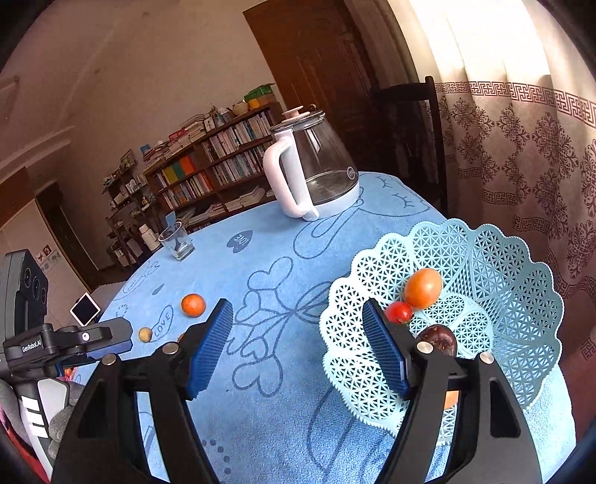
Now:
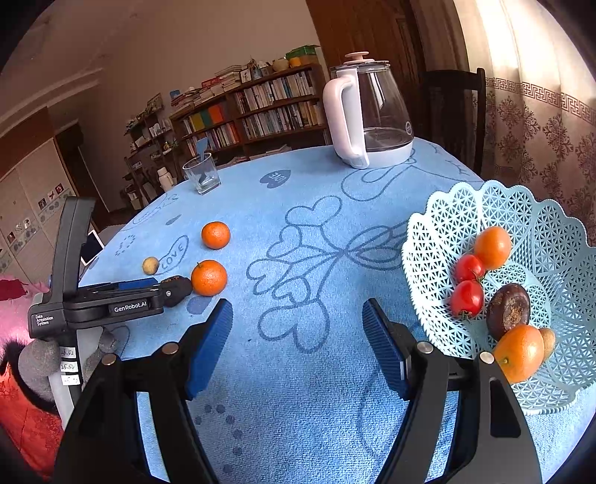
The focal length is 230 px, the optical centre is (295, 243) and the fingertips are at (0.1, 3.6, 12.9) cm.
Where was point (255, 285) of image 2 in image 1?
[227, 347]
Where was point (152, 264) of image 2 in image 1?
[146, 333]
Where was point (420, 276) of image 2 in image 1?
[345, 332]
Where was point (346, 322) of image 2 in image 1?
[295, 371]
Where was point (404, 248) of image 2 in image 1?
[325, 314]
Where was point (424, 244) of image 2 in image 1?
[351, 301]
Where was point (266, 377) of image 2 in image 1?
[241, 417]
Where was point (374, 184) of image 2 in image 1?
[322, 238]
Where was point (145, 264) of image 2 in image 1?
[141, 333]
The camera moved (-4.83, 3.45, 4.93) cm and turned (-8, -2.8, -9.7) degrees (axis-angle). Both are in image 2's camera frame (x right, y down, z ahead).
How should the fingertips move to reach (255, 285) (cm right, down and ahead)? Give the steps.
In image 1: (227, 347)
Lens distortion: too large to triangulate
Depth ≈ 22.5 cm
Right of the camera = (x - centre x) · depth / focal length = (255 - 295) · 22.5 / 230 = -3.9 cm
Down from the camera = (y - centre y) · depth / focal length = (285 - 243) · 22.5 / 230 = 4.1 cm
Offset = (right, down, depth) - fingertips = (-3.9, 4.1, 22.5) - (0.1, 3.6, 12.9) = (-4.0, 0.5, 9.6) cm
Between the fingers? no
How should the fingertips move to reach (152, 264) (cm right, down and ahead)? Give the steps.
In image 1: (146, 333)
Lens distortion: too large to triangulate
Depth ≈ 28.5 cm
Right of the camera ≈ -20.7 cm
Down from the camera ≈ 3.0 cm
Offset = (right, down, depth) - fingertips = (-20.7, 3.0, 28.5) - (0.1, 3.6, 12.9) = (-20.8, -0.6, 15.6) cm
Between the fingers? no
